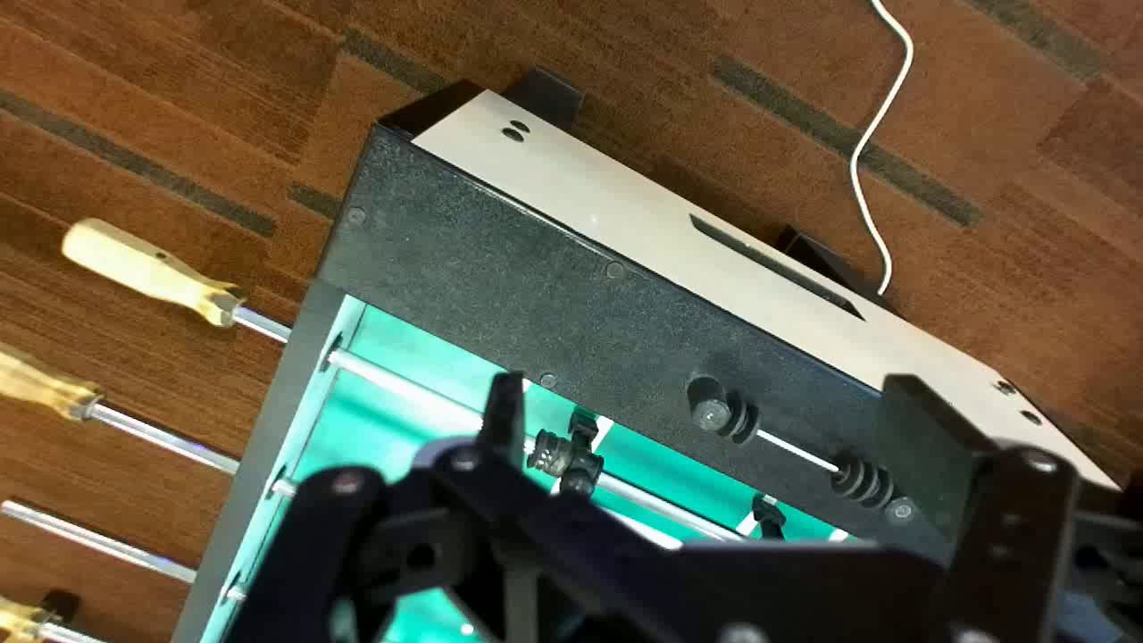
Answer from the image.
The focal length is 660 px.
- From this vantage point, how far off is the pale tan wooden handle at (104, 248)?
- Its depth is about 483 mm.
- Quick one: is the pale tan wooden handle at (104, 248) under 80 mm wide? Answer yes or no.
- Yes
